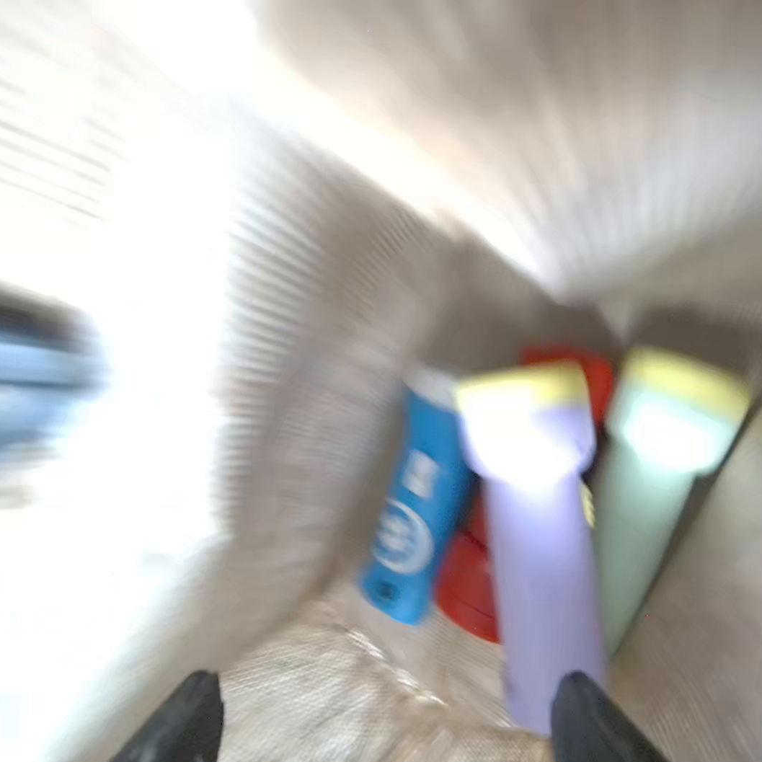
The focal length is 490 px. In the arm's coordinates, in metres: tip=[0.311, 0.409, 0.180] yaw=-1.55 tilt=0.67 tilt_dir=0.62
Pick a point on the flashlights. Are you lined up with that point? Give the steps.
Flashlights: pixel (538, 539)
Spot straight below the gripper: (497, 596)
Error right in the picture ≈ 0.014 m
Error up in the picture ≈ 0.021 m
Picture right, in the arm's axes = (cos(yaw), sin(yaw)) = (cos(-1.55), sin(-1.55)) = (0.021, -1.000)
Picture up, in the arm's axes = (-sin(yaw), cos(yaw)) = (1.000, 0.021)
Move = error right · picture right + error up · picture up = 0.014 · (0.021, -1.000) + 0.021 · (1.000, 0.021) = (0.021, -0.014) m
New position = tip + move = (0.311, 0.409) + (0.021, -0.014) = (0.332, 0.395) m
Length of the move = √(0.021² + (-0.014)²) = 0.025 m
Lined up (within 0.02 m)? 0.025 ≥ 0.02, so no
